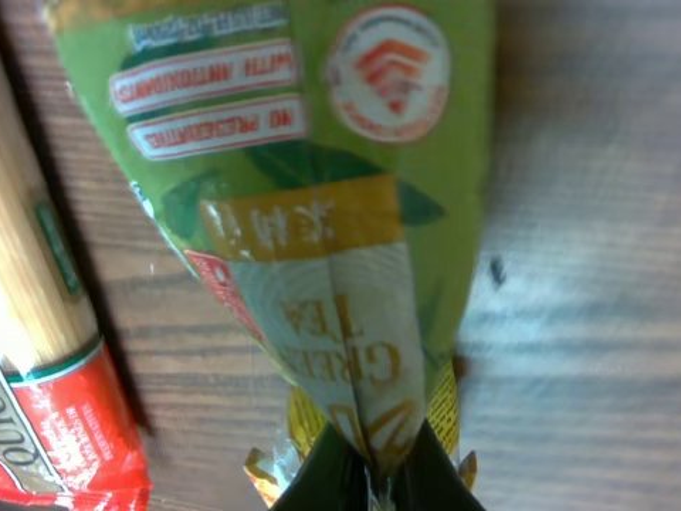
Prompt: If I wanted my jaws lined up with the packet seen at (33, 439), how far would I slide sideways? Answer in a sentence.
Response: Measured sideways from the fingers, the position of the packet seen at (33, 439) is 10.3 centimeters to the left.

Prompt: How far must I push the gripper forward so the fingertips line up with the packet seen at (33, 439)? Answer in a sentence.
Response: The approach depth from the fingertips to the packet seen at (33, 439) is about 2.8 centimeters.

